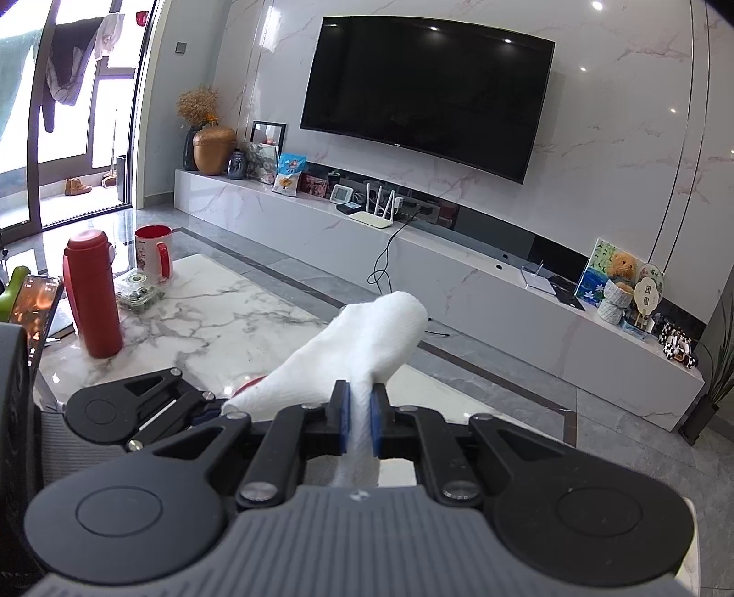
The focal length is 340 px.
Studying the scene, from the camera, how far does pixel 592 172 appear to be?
1.093 meters

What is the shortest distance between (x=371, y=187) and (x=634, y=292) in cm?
129.7

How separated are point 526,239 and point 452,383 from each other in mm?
734

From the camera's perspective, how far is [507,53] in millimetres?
1012

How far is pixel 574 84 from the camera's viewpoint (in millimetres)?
986

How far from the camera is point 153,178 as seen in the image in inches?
83.53

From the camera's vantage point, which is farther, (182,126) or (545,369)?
(182,126)

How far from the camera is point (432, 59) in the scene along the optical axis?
3.866ft

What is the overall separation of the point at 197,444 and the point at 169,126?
2748mm

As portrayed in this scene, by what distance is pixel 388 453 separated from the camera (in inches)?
3.49

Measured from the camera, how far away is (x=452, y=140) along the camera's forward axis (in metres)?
1.286

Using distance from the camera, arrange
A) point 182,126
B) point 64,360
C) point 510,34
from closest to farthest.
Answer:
1. point 64,360
2. point 510,34
3. point 182,126

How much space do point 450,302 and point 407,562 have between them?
1.382 meters

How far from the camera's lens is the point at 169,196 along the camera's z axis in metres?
2.285

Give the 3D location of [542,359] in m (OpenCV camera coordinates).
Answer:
(0.730, 0.199, 1.238)

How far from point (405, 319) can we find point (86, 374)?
416 millimetres

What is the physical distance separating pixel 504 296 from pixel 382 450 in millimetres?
1284

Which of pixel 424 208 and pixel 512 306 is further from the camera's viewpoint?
pixel 424 208

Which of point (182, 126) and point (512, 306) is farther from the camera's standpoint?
point (182, 126)

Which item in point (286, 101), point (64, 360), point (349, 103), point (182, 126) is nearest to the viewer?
point (64, 360)

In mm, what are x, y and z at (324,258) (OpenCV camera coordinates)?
(-164, -241, 1602)

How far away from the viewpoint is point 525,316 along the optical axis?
1.223 metres

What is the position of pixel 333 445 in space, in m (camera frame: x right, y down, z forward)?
(-0.007, 0.037, 0.089)
